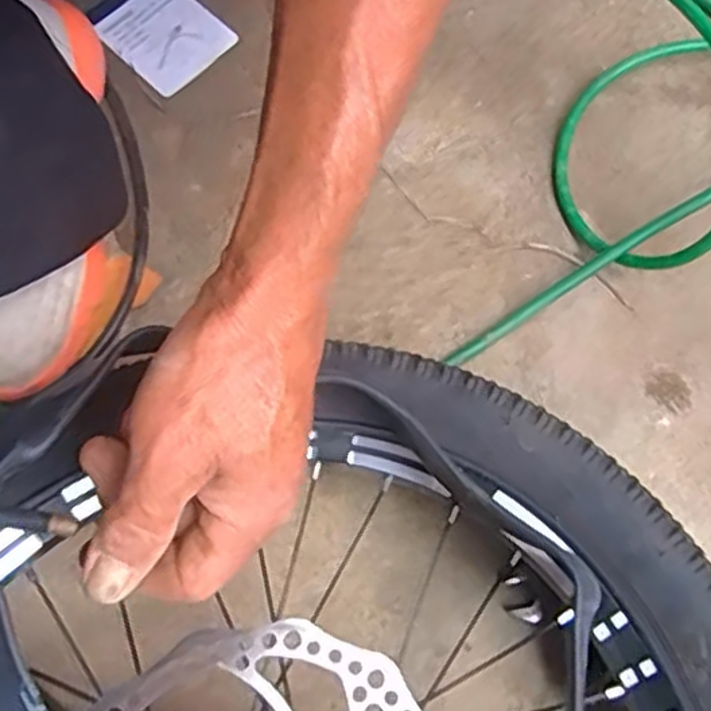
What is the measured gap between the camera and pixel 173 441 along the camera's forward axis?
29.6cm

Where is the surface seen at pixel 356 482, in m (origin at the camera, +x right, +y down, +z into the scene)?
(0.002, 0.069, 0.472)

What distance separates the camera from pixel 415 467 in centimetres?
41.8

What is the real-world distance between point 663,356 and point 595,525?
145 mm

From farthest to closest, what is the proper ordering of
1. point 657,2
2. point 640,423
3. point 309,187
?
1. point 657,2
2. point 640,423
3. point 309,187

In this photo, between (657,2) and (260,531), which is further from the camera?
(657,2)

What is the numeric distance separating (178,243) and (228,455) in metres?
0.278

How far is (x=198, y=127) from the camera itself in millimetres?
567

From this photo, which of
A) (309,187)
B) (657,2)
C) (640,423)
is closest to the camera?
(309,187)

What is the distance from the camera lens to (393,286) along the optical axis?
0.512m

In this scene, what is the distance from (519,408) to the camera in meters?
0.416

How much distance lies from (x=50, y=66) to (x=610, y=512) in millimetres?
391

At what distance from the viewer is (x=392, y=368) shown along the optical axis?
42.9 centimetres

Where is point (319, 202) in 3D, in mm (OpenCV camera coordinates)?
(-12, -56, 293)

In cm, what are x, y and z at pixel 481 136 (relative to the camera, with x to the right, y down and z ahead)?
(8.6, -14.9, 53.8)

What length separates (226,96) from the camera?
0.572 m

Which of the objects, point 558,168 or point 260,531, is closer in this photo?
point 260,531

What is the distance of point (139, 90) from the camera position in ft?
1.882

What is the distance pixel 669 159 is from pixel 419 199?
17.1cm

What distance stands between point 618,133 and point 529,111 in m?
0.062

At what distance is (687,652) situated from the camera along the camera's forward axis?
366 mm

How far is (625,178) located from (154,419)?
0.361m
